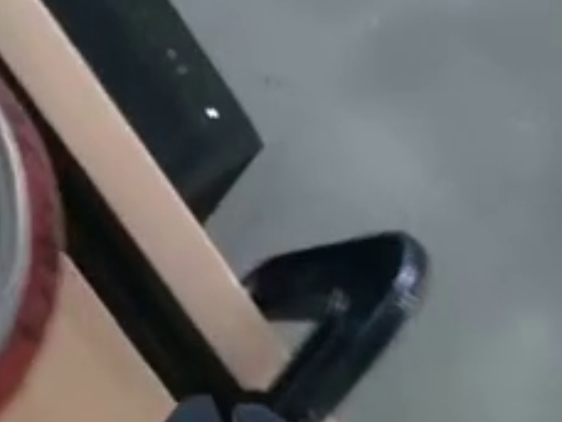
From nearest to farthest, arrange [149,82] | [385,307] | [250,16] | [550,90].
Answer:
[385,307], [149,82], [250,16], [550,90]

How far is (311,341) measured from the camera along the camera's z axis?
247 mm

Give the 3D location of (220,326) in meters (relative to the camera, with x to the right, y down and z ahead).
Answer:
(-0.019, 0.036, 0.246)

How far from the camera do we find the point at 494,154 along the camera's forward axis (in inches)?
54.66

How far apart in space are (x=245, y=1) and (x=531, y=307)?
67.6 centimetres

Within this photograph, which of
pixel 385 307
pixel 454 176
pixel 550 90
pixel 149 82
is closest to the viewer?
pixel 385 307

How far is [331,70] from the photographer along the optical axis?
129.1 cm

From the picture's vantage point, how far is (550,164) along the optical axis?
1.433 metres

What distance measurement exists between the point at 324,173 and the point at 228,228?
0.595ft

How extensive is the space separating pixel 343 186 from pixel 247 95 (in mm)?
203

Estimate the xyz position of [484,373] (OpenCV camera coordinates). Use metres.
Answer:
(0.320, 0.263, 1.317)

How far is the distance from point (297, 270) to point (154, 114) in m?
0.353

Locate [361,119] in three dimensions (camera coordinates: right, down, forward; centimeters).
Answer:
(11.8, -13.9, 129.7)

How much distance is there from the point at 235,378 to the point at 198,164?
1.340 ft

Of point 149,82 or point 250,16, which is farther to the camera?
point 250,16

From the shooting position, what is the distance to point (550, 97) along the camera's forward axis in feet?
4.765

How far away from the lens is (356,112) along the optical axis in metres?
1.297

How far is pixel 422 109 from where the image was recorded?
52.99 inches

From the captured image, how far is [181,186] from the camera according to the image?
0.629 m

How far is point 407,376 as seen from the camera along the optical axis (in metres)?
1.258

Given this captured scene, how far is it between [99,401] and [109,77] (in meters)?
0.448

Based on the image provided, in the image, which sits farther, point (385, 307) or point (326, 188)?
point (326, 188)
